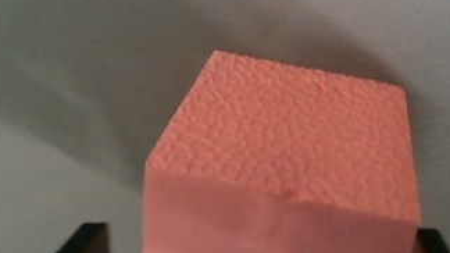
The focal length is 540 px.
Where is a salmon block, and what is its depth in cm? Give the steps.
Location: (284, 202)
Endpoints: (144, 194), (413, 246)
Apparent size = sqrt((413 - 144)^2 + (246 - 194)^2) = 274 px
Real size ≈ 5.9 cm
Depth = focal length * real size / apparent size = 540 * 5.9 / 274 = 11.6 cm
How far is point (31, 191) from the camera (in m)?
0.200
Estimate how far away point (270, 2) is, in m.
0.156
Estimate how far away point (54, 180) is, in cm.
19.6
